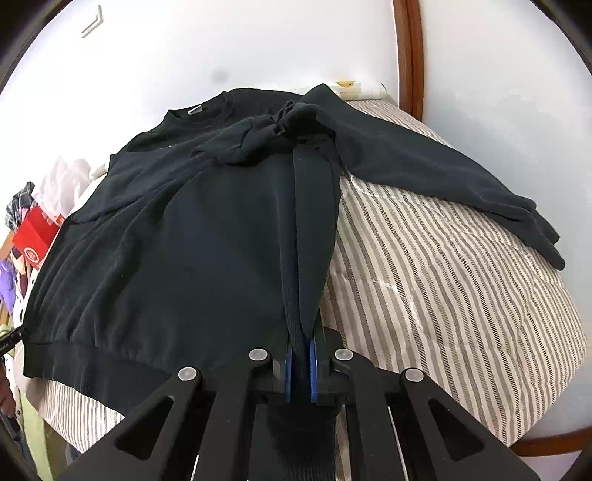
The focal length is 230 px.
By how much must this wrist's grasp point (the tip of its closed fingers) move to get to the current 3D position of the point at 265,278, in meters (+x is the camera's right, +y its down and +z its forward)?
(-0.025, -0.017, 0.026)

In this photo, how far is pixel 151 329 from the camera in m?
0.140

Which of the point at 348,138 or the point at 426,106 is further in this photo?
the point at 426,106

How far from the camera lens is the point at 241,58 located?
15.83 inches

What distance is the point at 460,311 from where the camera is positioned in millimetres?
129

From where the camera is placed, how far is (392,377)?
0.230ft

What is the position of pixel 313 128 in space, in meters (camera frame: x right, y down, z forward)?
(0.017, -0.149, 0.252)

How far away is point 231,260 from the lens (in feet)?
0.551

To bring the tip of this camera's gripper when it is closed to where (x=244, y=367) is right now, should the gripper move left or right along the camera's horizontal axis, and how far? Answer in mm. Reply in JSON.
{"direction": "left", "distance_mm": 21}

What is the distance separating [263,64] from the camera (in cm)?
42.4

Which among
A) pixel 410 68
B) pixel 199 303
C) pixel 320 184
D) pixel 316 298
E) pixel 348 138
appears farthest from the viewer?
pixel 410 68

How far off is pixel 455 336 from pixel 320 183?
0.535ft

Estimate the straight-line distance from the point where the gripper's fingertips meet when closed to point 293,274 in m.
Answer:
0.027

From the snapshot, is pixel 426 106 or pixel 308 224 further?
pixel 426 106

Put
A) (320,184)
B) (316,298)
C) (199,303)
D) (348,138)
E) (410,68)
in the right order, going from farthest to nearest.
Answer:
1. (410,68)
2. (348,138)
3. (320,184)
4. (199,303)
5. (316,298)

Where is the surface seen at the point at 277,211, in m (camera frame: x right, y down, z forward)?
(-0.018, -0.032, 0.184)

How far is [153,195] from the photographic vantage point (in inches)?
9.78

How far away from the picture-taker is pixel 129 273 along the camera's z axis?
175 mm

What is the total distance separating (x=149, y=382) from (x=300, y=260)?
13.8 centimetres

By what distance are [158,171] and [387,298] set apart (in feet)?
1.187

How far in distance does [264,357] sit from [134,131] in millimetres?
711

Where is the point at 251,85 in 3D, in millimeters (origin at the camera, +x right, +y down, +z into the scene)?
(-124, -420, 463)

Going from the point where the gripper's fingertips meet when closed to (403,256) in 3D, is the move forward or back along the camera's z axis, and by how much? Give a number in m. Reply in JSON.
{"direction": "forward", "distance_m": 0.035}

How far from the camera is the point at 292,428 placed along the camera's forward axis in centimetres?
9.5

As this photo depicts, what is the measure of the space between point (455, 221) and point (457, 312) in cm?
9.9

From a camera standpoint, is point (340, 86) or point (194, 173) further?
point (340, 86)

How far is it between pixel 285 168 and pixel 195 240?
11.6cm
